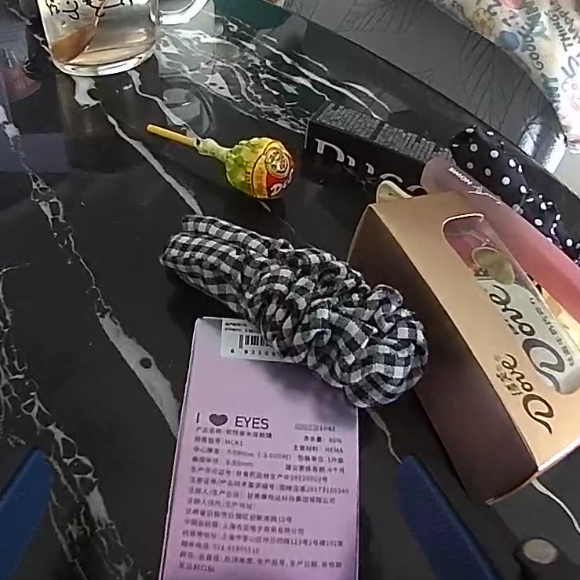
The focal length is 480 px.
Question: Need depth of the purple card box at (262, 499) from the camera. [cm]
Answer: 12.0 cm.

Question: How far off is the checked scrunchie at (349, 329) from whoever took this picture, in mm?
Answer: 123 mm.

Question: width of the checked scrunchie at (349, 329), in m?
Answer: 0.031 m.

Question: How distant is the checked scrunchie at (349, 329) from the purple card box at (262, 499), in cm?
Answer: 5.0 cm.

